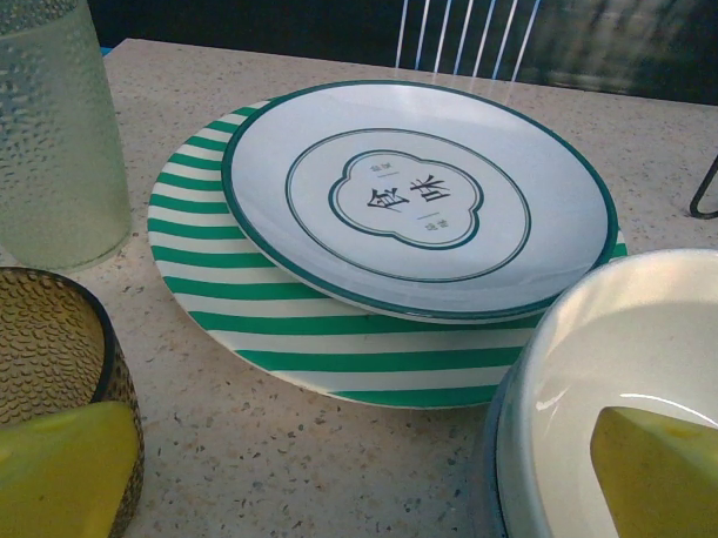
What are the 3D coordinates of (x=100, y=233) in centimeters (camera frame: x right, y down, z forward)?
(-12.6, -1.8, 22.1)

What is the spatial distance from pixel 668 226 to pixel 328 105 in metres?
0.230

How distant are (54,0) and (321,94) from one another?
14.6 cm

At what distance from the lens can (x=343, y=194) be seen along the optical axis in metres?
0.245

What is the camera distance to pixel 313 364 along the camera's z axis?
0.175 metres

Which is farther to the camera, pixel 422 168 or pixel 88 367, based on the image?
pixel 422 168

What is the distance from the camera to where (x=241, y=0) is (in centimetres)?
40.1

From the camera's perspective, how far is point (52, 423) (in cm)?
8.1

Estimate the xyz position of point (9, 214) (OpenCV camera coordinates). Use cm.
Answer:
(-14.8, -2.3, 19.0)

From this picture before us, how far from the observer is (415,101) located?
30.8 cm

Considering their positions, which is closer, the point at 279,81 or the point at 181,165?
the point at 181,165

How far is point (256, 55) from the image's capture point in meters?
0.425

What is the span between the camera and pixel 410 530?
158 mm

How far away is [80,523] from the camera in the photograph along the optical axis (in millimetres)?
78

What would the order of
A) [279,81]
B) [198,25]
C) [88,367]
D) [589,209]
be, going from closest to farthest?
[88,367] < [589,209] < [279,81] < [198,25]

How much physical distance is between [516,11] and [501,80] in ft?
0.192

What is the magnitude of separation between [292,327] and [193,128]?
0.207 metres

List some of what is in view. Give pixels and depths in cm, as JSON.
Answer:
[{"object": "tumbler", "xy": [49, 123], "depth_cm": 17.2}, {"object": "bowl", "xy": [615, 370], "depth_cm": 14.6}, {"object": "cup", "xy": [37, 357], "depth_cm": 13.3}]
